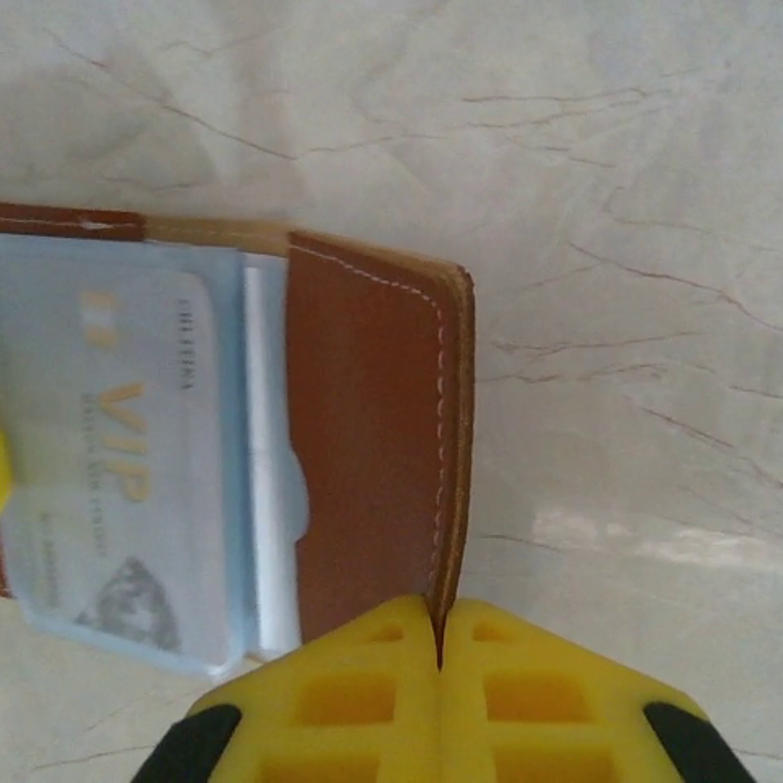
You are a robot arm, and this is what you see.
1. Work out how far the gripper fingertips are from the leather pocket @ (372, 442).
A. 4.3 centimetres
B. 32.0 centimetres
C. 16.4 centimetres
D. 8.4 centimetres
A. 4.3 centimetres
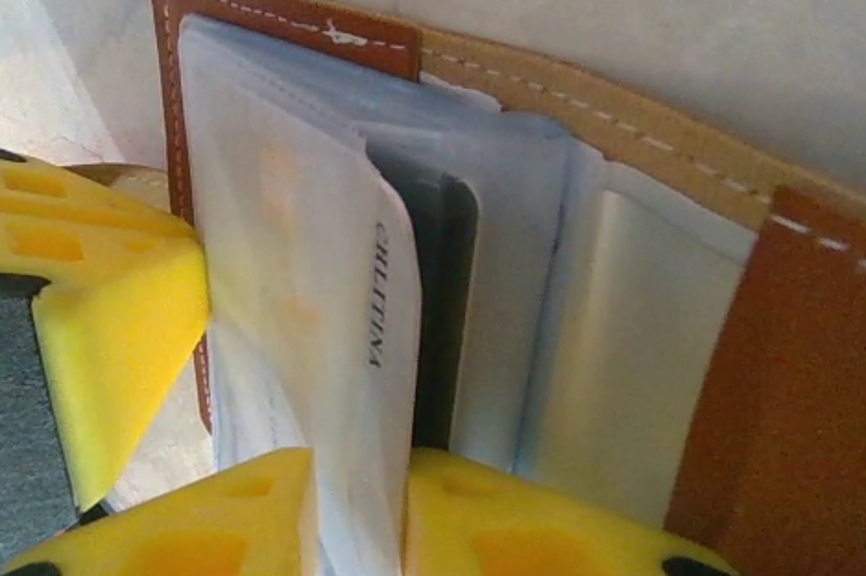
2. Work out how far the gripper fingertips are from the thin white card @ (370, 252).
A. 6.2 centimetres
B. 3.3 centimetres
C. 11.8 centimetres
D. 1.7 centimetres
B. 3.3 centimetres
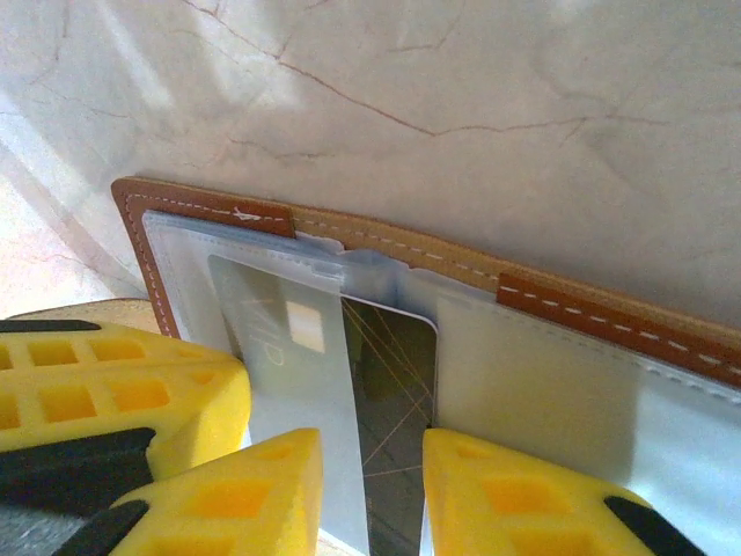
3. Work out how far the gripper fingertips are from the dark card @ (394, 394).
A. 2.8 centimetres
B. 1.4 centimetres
B. 1.4 centimetres
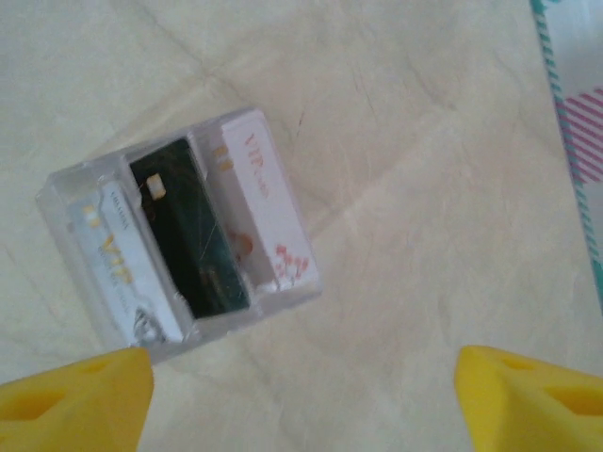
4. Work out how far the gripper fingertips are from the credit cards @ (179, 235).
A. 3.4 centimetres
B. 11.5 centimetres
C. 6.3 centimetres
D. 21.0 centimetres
B. 11.5 centimetres
